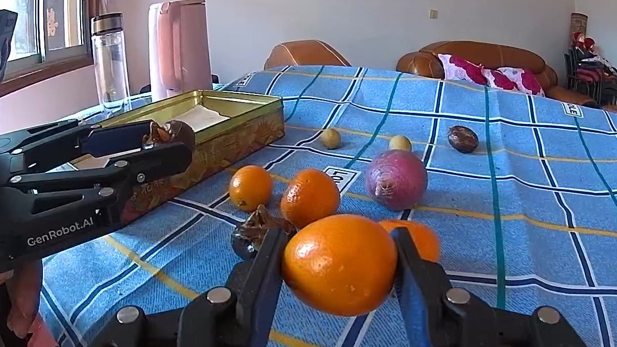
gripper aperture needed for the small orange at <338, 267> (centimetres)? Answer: 3.6 centimetres
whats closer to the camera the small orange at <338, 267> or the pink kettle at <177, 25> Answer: the small orange
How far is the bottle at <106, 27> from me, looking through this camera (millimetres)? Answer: 407 millimetres
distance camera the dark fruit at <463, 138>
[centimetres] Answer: 36.8 centimetres
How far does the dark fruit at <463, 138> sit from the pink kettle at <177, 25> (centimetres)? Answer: 51.1 centimetres
